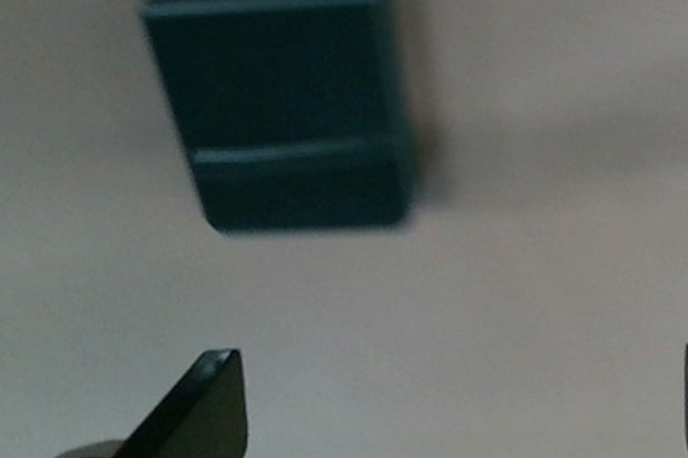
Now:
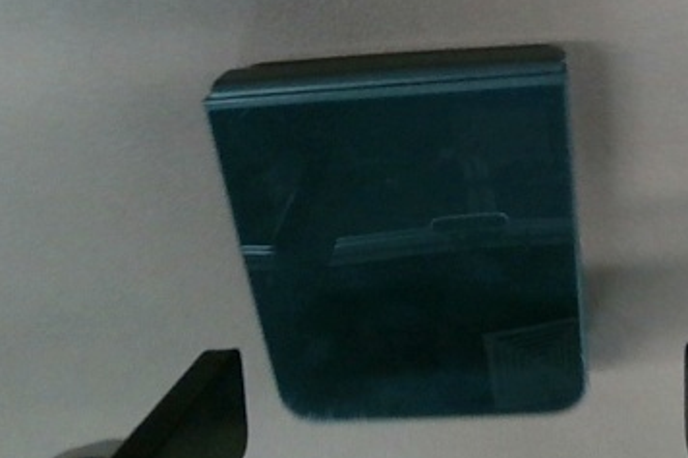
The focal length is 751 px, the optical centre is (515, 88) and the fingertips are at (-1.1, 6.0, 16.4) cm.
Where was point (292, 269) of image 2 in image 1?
[221, 142]
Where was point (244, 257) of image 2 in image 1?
[179, 131]
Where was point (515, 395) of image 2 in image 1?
[360, 215]
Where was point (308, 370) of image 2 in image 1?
[230, 208]
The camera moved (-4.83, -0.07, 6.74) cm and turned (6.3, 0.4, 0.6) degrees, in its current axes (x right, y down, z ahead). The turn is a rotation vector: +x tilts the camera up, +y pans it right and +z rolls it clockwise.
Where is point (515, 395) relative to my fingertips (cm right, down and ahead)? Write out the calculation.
In image 1: (360, 215)
Lens distortion: small
Corrected for the turn = (360, 215) rotated by (-6.3, -0.4, -0.6) degrees = (352, 304)
Disparity in x = 352 - 515 = -163 px
Pixels from centre = 352 - 515 = -163 px
Depth = (focal length * move right - pixels from centre * move ahead) / disparity = (751 * (-4.83) - (-163) * 6.74) / (-163) = (-3627.33 - (-1098.62)) / (-163) = -2528.71 / (-163) = 15.5 cm
Right of the camera = (x - centre x) * depth / focal length = (515 - 515) * 15.5 / 751 = 0.0 cm
Down from the camera = (y - centre y) * depth / focal length = (395 - 88) * 15.5 / 751 = 6.3 cm
Offset = (right, down, depth) - fingertips = (0.0, 6.3, 15.5) - (-1.1, 6.0, 16.4) = (1.1, 0.3, -0.9) cm
Between the fingers? yes
